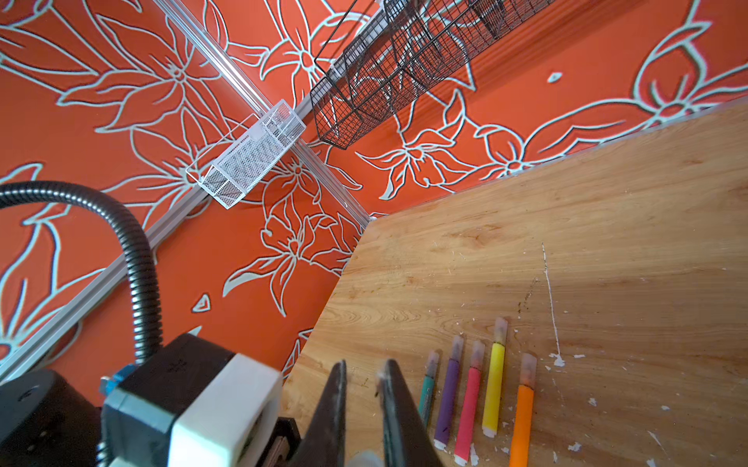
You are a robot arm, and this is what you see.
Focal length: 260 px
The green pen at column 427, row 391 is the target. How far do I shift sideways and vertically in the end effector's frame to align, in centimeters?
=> Right by 9.1 cm, down by 27.8 cm.
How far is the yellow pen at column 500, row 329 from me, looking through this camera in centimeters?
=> 36.0 cm.
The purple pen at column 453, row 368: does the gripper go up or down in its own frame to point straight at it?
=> Down.
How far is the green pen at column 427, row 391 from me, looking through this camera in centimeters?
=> 37.2 cm.
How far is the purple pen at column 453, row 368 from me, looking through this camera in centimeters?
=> 36.8 cm.
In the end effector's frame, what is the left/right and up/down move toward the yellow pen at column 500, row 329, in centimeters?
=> Right by 18.9 cm, down by 19.4 cm.
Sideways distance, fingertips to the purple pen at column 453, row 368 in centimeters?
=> Right by 12.7 cm.
